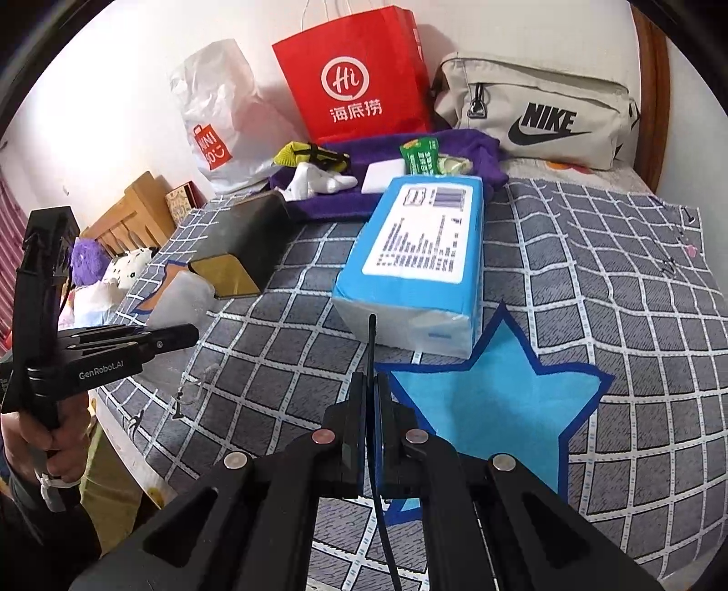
> Give me the range from the camera to the blue tissue pack at column 419, row 259. Don't use digits.
seventeen centimetres
> i need the depth for the beige Nike bag at column 542, row 109
Don't use digits.
twenty-eight centimetres
> Could you figure out which of the surface at column 210, row 102 and the surface at column 502, row 291 is farther away?
the surface at column 210, row 102
> From the camera, how far is the surface at column 200, row 403? Don't use digits.
twenty-one centimetres
> Which object has the greater depth, the surface at column 390, row 188 or the surface at column 404, row 79?
the surface at column 404, row 79
> For the surface at column 184, row 162 and the surface at column 561, row 175, which is farther from the camera?
the surface at column 184, row 162
> Say how far the blue tissue pack at column 419, row 259 is from the beige Nike bag at column 542, row 109. Don't use digits.
thirty-six centimetres
> Using depth, how far is the surface at column 502, row 291 from the surface at column 404, row 79? Don't use digits.
thirty-seven centimetres
